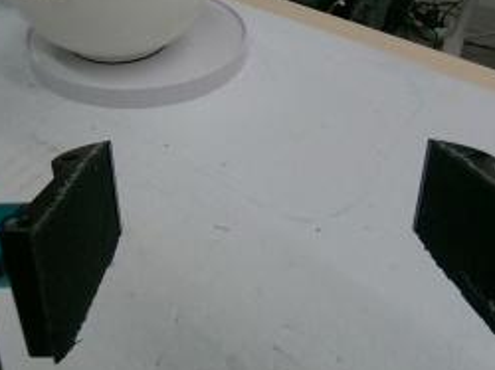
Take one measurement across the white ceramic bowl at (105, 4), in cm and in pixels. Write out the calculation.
Physical span ≈ 11.2 cm
Edge pixels: (16, 7), (200, 7)
Span in pixels = 200 - 16 = 184 px
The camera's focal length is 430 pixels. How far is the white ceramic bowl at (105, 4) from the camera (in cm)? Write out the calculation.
Distance from the camera = focal length * physical span / span in pixels = 430 * 11.2 / 184 = 26.2 cm
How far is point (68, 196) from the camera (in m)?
0.086
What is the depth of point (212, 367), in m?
0.168
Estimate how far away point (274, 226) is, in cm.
21.7
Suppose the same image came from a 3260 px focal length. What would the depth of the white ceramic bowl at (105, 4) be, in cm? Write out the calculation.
Distance from the camera = focal length * physical span / span in pixels = 3260 * 11.2 / 184 = 198.4 cm
